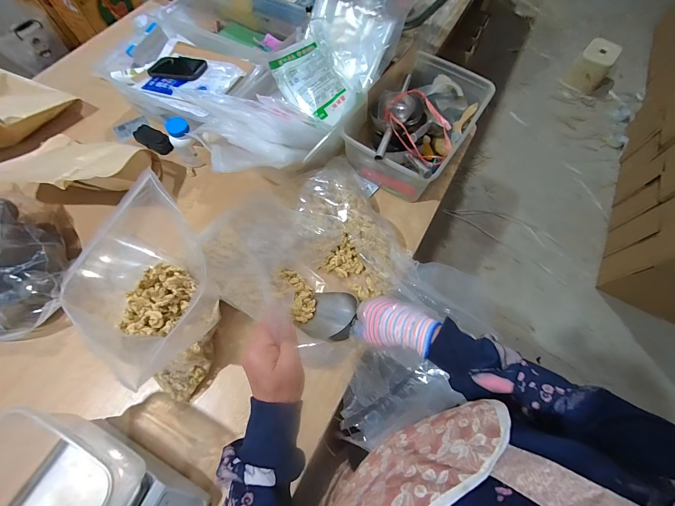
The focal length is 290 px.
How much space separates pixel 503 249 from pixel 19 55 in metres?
2.919

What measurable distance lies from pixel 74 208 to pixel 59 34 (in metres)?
2.025

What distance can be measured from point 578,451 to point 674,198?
162.7 centimetres

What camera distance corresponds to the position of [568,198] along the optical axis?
5.255ft

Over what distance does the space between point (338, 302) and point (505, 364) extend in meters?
0.303

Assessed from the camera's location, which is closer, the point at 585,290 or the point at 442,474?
the point at 442,474

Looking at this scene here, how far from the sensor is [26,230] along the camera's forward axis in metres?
0.576

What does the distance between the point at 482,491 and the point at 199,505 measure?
457 millimetres

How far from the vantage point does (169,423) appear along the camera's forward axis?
50.7 cm

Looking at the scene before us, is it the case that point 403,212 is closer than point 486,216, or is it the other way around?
point 403,212

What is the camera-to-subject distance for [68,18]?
175.6 cm

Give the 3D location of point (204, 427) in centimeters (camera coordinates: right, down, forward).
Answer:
(-23.8, 31.3, 51.5)

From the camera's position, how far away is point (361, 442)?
15.41 inches

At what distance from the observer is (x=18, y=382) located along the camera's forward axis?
54.0cm

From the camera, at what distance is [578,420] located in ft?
0.892

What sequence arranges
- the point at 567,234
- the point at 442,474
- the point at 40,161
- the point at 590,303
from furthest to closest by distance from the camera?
the point at 567,234
the point at 590,303
the point at 40,161
the point at 442,474

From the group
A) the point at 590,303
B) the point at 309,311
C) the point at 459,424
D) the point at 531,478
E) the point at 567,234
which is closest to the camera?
the point at 531,478

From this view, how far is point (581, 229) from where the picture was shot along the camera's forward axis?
1.555 metres

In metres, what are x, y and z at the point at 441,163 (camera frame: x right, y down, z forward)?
(0.221, -0.191, 0.613)

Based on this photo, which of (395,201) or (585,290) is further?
(585,290)

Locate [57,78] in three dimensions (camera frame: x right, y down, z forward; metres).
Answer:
(-0.803, -0.499, 0.826)

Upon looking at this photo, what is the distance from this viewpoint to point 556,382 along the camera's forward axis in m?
0.314

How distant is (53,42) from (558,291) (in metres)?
3.176
